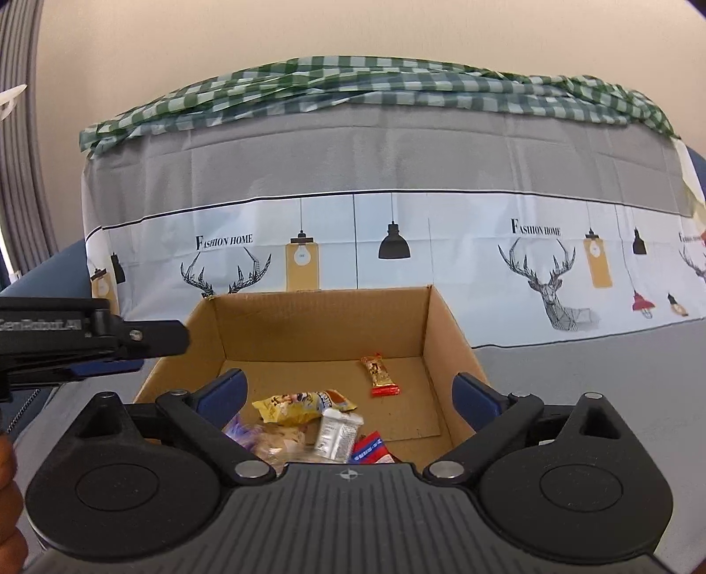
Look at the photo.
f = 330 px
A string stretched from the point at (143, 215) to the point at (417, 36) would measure 0.76 m.
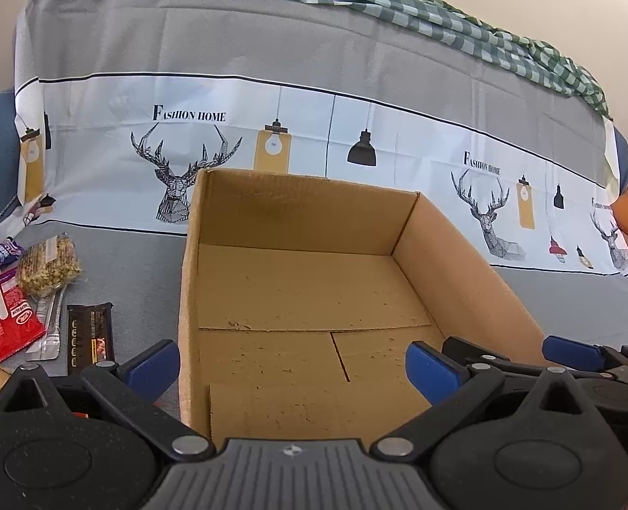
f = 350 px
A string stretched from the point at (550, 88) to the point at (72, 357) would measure 1.16 m.
